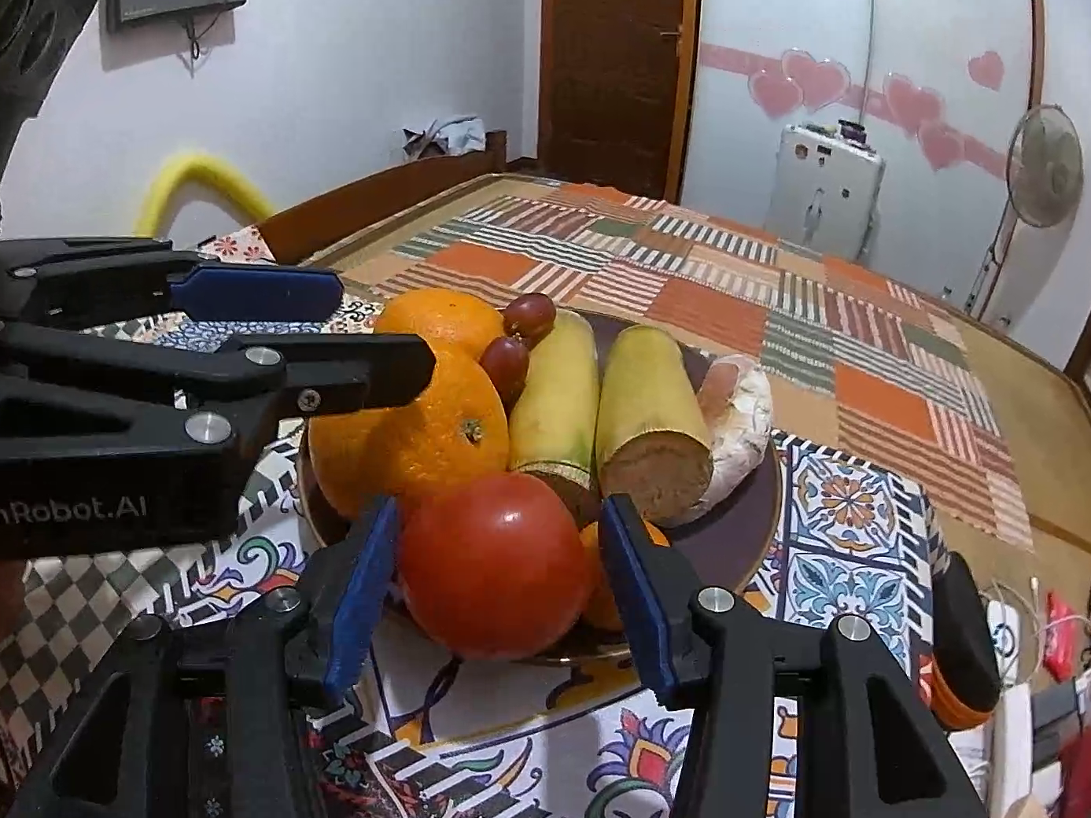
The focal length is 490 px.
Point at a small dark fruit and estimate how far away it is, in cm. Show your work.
Position in the image: (506, 359)
Opposite edges: (494, 340), (522, 388)
Size in pixels = √((522 − 494)² + (388 − 340)²) = 56 px
Real size ≈ 2.1 cm
Distance from the camera = focal length × real size ÷ size in pixels = 490 × 2.1 ÷ 56 = 18.4 cm
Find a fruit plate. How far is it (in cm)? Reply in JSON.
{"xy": [725, 543], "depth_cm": 15.2}
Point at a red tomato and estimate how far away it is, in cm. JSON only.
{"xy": [498, 575], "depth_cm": 9.7}
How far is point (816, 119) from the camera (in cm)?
135.4
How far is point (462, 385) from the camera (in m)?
0.15
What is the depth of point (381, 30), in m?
1.43
